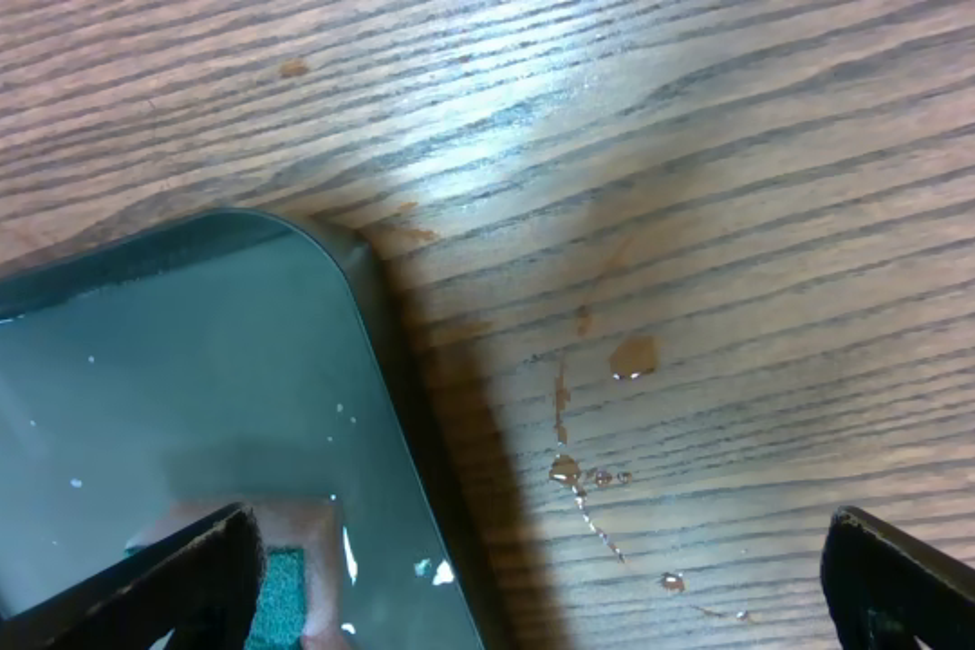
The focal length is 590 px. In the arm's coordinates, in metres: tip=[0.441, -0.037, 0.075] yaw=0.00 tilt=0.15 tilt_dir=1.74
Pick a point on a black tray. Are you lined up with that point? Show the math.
Black tray: pixel (148, 398)
Where the gripper would land: (548, 366)
Offset right in the image ≈ -0.124 m
Offset up in the image ≈ -0.012 m
Image right, in the arm's axes = (cos(yaw), sin(yaw)) = (cos(0.00), sin(0.00)) = (1.000, 0.000)
Image up, in the arm's axes = (-sin(yaw), cos(yaw)) = (0.000, 1.000)
Move = offset right × image right + offset up × image up = -0.124 × (1.000, 0.000) + (-0.012) × (0.000, 1.000) = (-0.124, -0.012) m
Target = tip + move = (0.441, -0.037) + (-0.124, -0.012) = (0.317, -0.049) m
Distance to move = √((-0.124)² + (-0.012)²) = 0.125 m
Lined up (within 0.02 m)? 0.125 ≥ 0.02, so no
